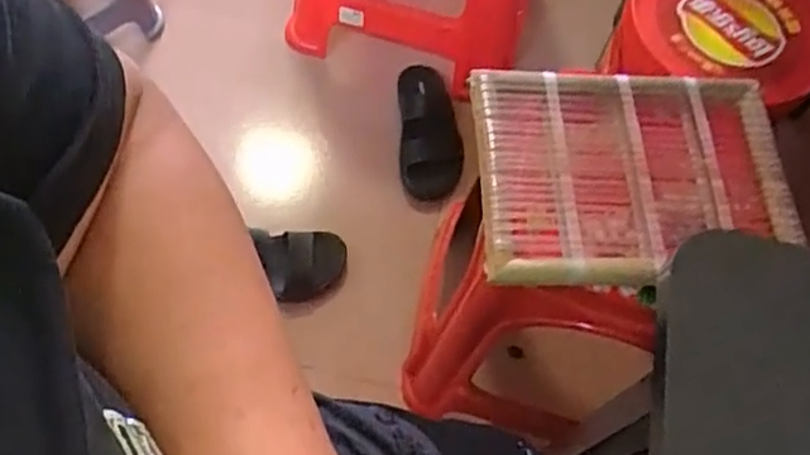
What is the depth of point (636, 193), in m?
0.72
